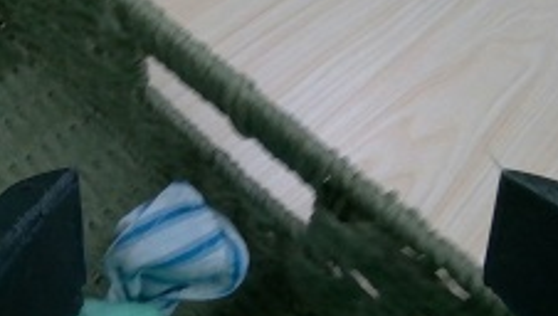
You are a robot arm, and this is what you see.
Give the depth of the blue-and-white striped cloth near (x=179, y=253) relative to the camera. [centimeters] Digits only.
17.2
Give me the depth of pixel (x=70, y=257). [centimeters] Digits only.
8.8
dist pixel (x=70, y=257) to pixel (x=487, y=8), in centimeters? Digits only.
33.2
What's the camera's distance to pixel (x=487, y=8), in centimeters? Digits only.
35.2
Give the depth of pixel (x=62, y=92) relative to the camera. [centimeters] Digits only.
28.0
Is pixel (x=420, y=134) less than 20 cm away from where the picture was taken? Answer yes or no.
No
